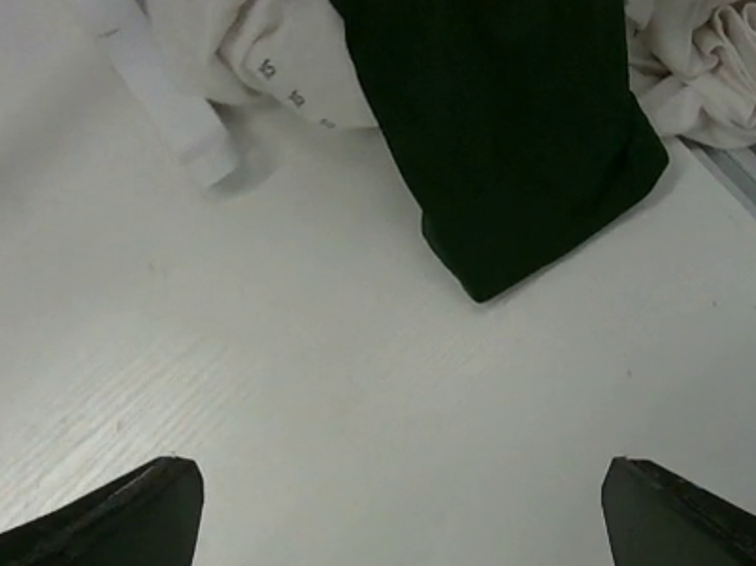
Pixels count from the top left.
### Euclidean distance, fingertips → the green fabric seen at (487, 40)? Report lengths in cm. Reply in plain English.
Distance from the claw tips to the green fabric seen at (487, 40) is estimated at 21.3 cm.

